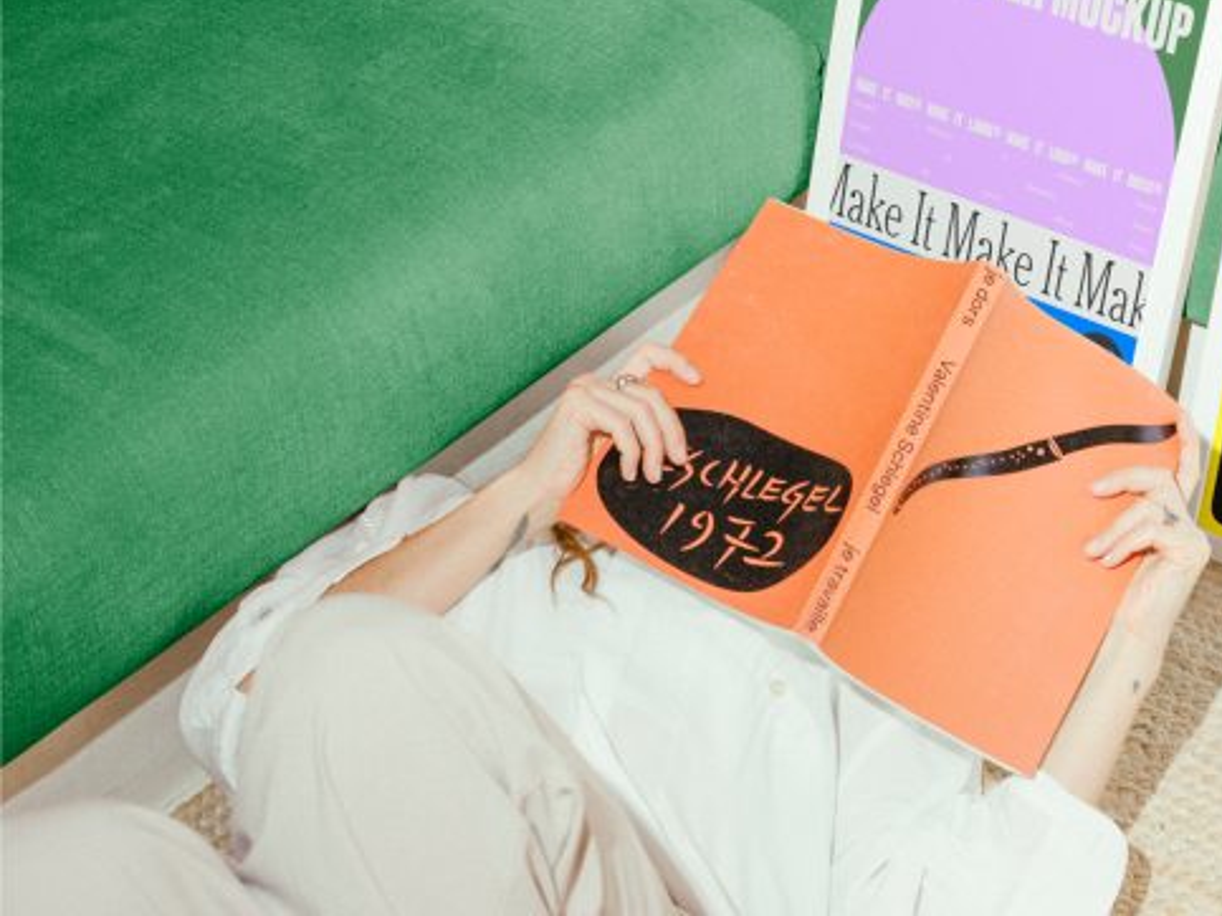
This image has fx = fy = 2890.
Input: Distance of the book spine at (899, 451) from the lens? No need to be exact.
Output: about 1.9 m
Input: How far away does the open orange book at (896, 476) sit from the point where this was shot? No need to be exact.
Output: about 1.9 m
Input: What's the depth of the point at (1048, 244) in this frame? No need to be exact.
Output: about 2.2 m
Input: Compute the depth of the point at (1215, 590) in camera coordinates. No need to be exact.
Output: about 2.4 m
